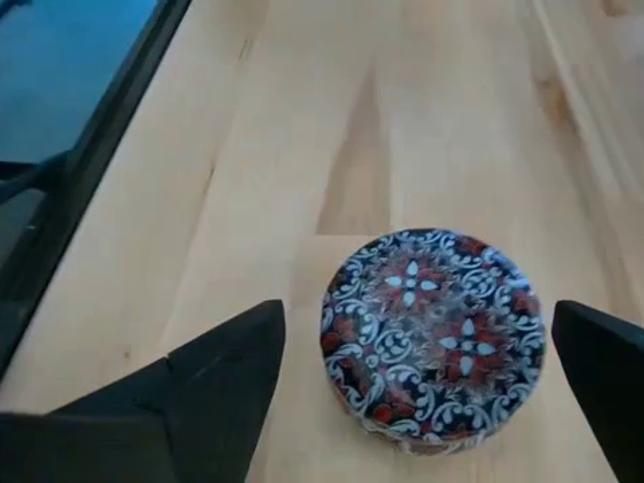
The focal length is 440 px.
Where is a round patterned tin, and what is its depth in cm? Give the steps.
Location: (428, 333)
Opposite edges: (349, 256), (509, 415)
Apparent size = sqrt((509 - 349)**2 + (415 - 256)**2) = 226 px
Physical size ~ 5.7 cm
Depth = focal length * physical size / apparent size = 440 * 5.7 / 226 = 11.1 cm
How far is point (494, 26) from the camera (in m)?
0.262
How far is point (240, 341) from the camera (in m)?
0.080
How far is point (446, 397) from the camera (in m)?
0.102
